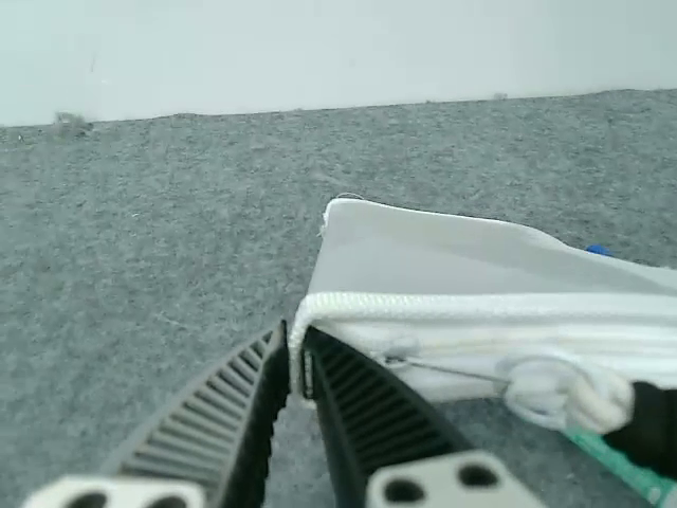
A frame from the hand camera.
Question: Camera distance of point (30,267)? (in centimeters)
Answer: ~30.8 centimetres.

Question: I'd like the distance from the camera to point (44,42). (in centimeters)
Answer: ~40.5 centimetres.

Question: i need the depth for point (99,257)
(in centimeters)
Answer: ~31.2 centimetres.

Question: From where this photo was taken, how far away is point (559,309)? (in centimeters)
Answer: ~15.8 centimetres.

